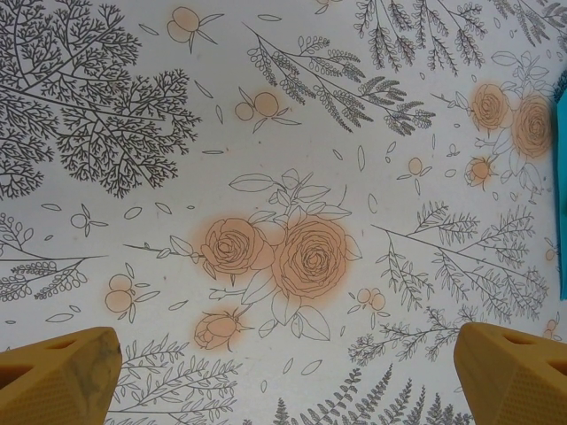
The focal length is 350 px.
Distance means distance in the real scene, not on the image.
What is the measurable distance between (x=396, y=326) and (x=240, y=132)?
0.137m

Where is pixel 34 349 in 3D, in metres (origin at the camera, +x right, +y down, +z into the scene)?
(-0.055, 0.031, 0.078)

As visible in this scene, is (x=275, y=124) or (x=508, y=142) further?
(x=508, y=142)

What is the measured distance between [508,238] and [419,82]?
11.8 cm

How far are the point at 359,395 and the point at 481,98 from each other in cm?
18.6

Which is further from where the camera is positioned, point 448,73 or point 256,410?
point 448,73

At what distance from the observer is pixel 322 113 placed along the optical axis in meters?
0.170

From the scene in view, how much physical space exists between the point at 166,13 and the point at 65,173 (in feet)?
0.252

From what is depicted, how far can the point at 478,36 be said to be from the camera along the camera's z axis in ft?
0.655

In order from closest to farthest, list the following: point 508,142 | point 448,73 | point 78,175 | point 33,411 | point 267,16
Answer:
point 33,411
point 78,175
point 267,16
point 448,73
point 508,142

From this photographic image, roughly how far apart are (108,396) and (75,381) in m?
0.017

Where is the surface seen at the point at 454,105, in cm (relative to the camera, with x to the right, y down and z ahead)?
(10.0, -6.1, 19.8)

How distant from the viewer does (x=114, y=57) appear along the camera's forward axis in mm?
137

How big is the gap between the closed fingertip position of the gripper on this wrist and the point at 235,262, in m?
0.073

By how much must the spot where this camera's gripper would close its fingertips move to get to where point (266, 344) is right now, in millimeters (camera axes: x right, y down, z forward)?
(-9, 30, 77)

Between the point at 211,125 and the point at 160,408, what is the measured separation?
0.129 meters

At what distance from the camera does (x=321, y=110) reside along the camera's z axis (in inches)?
6.68

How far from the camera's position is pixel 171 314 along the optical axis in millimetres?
154

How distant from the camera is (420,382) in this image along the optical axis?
0.681 ft

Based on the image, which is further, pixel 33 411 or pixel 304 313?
pixel 304 313

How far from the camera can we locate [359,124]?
0.178 meters

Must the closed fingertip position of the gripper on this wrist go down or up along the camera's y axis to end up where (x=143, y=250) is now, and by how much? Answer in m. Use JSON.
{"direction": "up", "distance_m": 0.019}

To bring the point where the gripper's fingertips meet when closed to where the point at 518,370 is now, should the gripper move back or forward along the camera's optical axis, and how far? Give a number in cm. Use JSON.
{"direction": "back", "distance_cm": 2.4}

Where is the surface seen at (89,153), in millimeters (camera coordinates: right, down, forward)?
(-75, -23, 137)

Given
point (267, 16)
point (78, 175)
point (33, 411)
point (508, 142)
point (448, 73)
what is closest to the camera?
point (33, 411)

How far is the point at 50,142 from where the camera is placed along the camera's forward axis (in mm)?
132

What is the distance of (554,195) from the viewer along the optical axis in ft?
0.769
